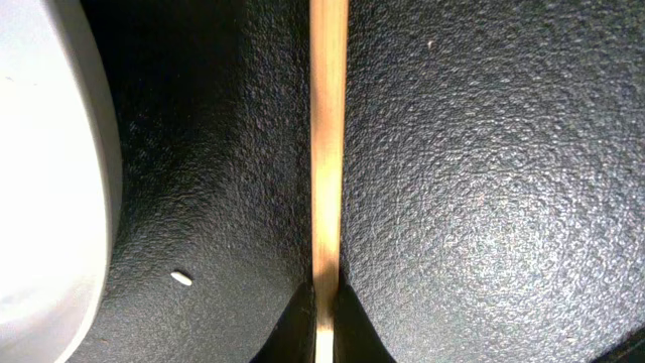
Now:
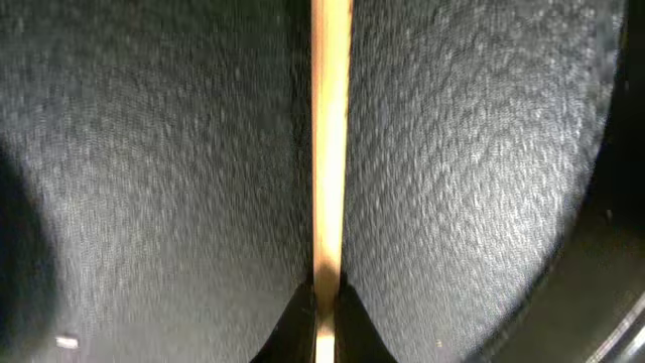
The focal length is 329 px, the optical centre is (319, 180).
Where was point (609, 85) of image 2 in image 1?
out of view
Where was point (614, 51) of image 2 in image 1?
out of view
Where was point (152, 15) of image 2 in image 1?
out of view
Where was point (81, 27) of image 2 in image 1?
out of view
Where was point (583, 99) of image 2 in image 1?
out of view
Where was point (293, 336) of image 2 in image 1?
on the gripper
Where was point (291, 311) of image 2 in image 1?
on the gripper
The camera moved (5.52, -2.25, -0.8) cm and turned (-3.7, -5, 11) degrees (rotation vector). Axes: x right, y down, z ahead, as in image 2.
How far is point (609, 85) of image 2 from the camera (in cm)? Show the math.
In image 1: out of view, so can't triangulate
Depth ~ 6.8 cm
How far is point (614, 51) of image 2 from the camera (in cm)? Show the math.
In image 1: out of view, so can't triangulate
Depth ~ 6.4 cm
